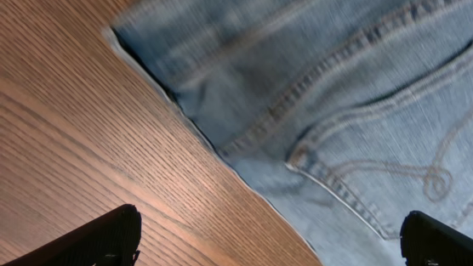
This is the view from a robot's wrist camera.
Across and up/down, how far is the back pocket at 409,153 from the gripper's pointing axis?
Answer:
10.7 cm right / 4.3 cm down
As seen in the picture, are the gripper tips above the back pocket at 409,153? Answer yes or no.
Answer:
no
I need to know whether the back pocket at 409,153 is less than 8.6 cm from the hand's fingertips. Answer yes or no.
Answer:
no
